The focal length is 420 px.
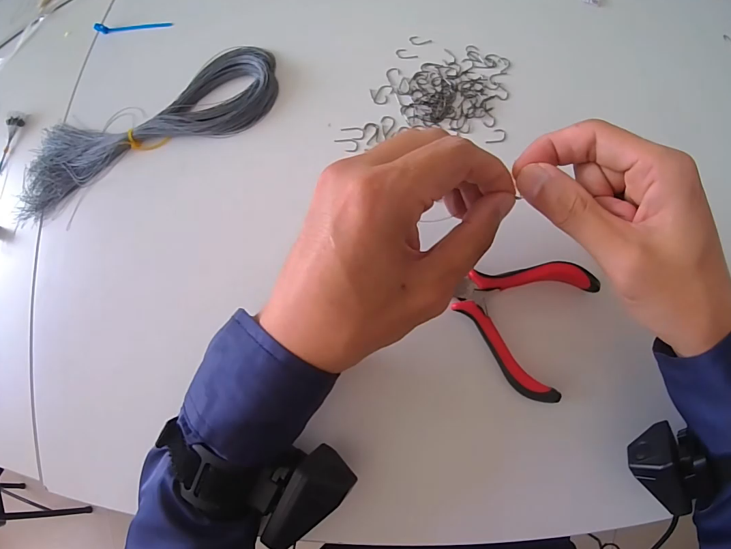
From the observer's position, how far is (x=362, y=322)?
16.9 cm

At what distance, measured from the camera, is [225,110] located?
284 mm

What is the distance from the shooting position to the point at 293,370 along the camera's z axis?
176 mm

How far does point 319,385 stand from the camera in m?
0.193

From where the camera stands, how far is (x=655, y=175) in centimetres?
14.2

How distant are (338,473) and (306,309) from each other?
0.311ft

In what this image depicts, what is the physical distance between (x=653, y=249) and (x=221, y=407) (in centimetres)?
20.1

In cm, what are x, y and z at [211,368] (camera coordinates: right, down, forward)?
(-7.6, 4.4, 19.1)

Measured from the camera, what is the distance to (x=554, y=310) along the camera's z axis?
234mm

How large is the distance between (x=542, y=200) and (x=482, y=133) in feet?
0.372

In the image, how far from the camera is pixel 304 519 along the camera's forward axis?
0.197 meters

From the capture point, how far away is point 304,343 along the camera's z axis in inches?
6.79

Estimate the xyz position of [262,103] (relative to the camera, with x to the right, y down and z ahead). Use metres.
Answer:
(-0.075, -0.128, 0.284)

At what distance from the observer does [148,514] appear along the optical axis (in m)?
0.184

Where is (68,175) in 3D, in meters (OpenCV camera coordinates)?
(-0.263, -0.101, 0.300)

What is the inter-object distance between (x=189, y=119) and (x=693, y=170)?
0.318 meters
